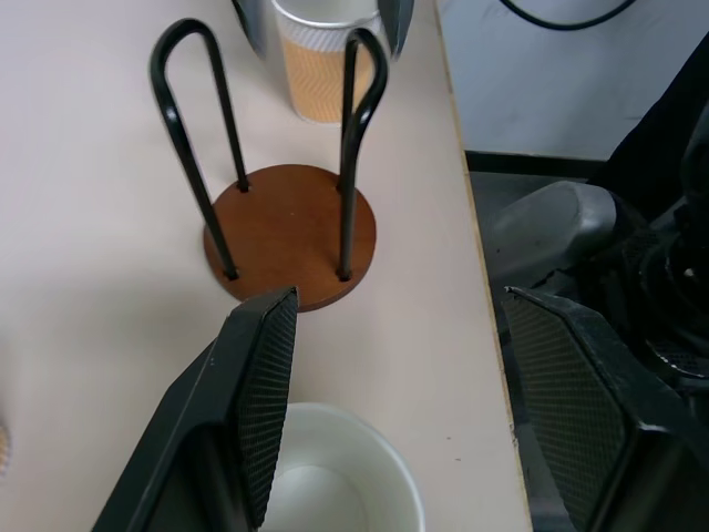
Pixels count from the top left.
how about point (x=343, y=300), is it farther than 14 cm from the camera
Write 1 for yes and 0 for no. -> 1
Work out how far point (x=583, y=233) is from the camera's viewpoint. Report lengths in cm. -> About 42.9 cm from the camera.
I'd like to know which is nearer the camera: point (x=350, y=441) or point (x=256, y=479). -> Point (x=256, y=479) is nearer the lens.
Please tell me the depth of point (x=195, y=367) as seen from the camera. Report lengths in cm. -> Depth: 7.0 cm.
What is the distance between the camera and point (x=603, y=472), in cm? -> 6.5 cm from the camera.
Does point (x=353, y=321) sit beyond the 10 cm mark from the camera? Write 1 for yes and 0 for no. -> 1
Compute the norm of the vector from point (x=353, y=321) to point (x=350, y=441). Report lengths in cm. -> Around 9.7 cm, point to point.
